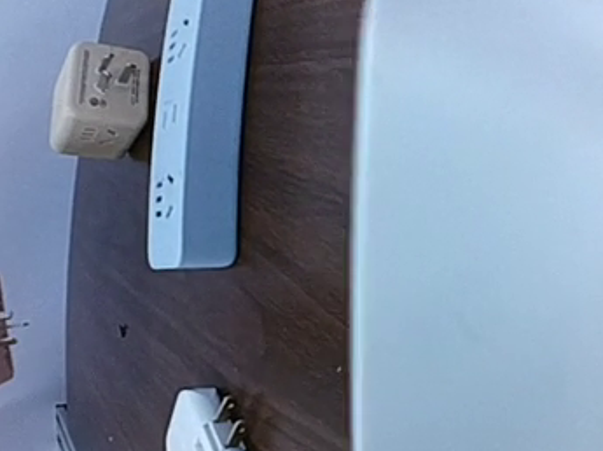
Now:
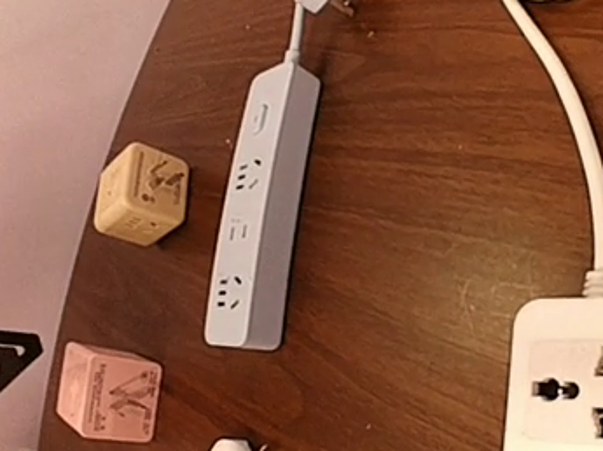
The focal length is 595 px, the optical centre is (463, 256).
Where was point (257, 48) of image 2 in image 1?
out of view
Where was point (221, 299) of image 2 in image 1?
[158, 208]
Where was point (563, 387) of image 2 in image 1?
out of view
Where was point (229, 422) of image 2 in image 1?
[200, 364]
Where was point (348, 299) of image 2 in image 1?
[303, 182]
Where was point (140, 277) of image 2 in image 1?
[118, 196]
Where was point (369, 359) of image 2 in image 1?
[332, 267]
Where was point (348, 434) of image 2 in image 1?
[317, 380]
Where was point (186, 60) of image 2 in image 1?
out of view
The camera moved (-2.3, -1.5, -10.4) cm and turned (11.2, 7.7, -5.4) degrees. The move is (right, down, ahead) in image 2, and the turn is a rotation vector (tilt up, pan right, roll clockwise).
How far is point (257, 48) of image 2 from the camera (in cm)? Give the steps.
Match in image 1: out of view, so can't triangulate
Estimated depth ≈ 42.3 cm
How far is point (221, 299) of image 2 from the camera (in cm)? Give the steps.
Match in image 1: (158, 208)
Lens distortion: too large to triangulate
Estimated depth ≈ 31.7 cm
